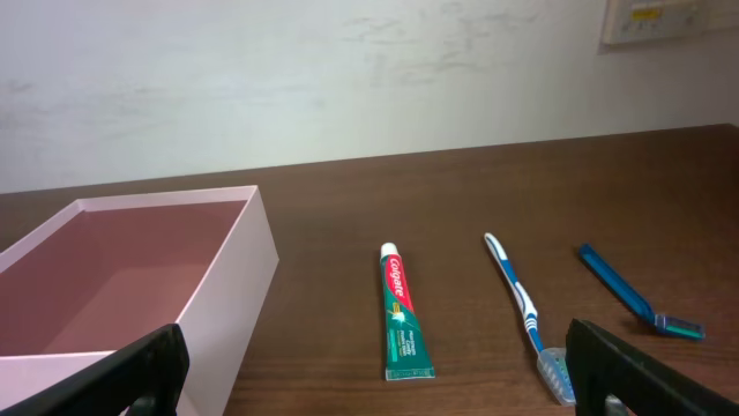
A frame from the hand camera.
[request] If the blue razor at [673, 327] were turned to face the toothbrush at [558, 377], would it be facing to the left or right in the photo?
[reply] left
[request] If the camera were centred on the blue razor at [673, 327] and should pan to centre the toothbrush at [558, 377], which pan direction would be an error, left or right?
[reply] right
